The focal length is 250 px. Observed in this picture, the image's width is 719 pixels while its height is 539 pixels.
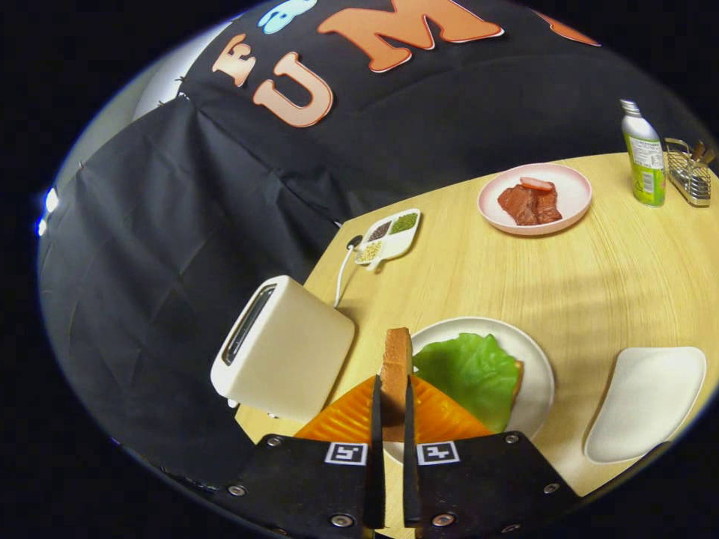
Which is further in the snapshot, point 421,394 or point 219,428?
point 219,428

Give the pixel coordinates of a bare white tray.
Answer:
(645, 400)

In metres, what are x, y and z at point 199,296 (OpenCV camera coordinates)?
(-0.638, 0.109, 0.819)

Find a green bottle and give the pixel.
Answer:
[643,157]

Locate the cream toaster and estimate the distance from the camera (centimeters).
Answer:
[282, 352], 29.4 centimeters

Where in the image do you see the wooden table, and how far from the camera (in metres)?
(582,277), 0.195 metres

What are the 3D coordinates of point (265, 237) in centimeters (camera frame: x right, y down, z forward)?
(-43.2, -16.7, 106.0)

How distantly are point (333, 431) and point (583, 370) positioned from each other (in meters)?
0.229

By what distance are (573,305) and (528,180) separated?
0.839 ft

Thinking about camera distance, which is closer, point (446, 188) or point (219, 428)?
point (446, 188)

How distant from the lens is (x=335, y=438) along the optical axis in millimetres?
74

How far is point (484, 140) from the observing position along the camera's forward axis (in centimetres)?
48.1

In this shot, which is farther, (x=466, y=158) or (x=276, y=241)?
(x=276, y=241)

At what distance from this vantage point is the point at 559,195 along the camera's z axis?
29.0 centimetres

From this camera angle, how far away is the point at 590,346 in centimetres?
14.6

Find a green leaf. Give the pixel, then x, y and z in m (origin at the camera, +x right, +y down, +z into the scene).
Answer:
(471, 370), at (0.109, 0.116, 0.206)

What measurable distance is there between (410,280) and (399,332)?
24.0 cm

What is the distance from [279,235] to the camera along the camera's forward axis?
42.26 inches

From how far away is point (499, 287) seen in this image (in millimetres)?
279

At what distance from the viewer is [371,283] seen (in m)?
0.480

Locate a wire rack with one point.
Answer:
(689, 174)

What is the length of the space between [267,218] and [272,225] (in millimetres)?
47

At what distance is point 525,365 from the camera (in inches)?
7.01
